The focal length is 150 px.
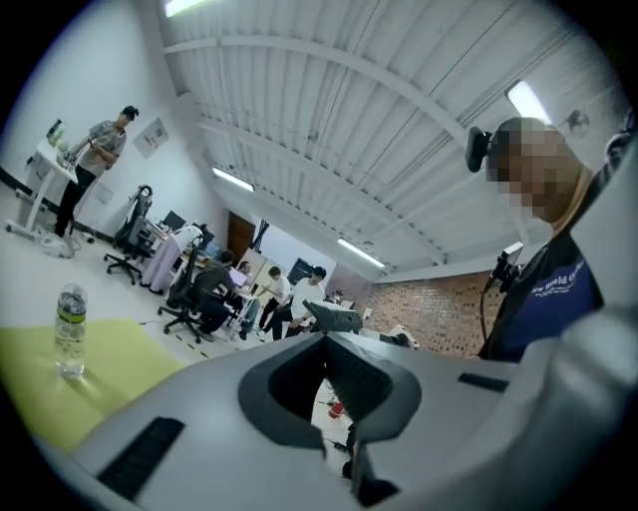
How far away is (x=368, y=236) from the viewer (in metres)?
3.22

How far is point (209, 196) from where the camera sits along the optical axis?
12.555ft

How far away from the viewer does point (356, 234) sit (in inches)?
133.16

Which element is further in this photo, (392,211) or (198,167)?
(198,167)

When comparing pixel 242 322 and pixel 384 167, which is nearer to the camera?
pixel 384 167

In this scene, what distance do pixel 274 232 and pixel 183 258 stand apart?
5.18 metres

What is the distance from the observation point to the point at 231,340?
1.91 meters

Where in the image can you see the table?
(49, 389)

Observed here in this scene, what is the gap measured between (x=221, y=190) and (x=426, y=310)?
5850mm

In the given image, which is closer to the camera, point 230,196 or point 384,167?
point 384,167

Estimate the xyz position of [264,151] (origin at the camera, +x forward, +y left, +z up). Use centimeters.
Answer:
(205.1, 92.7, 170.0)

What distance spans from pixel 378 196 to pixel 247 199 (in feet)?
11.53

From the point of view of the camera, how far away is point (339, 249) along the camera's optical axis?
4193 mm

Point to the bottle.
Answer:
[70,329]

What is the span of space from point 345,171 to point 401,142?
89.9 centimetres

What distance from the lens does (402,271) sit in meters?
3.55

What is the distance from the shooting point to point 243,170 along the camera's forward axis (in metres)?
3.02

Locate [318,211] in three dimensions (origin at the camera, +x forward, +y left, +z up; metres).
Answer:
(3.304, 0.085, 1.026)

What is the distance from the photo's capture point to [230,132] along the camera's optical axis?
1923 mm
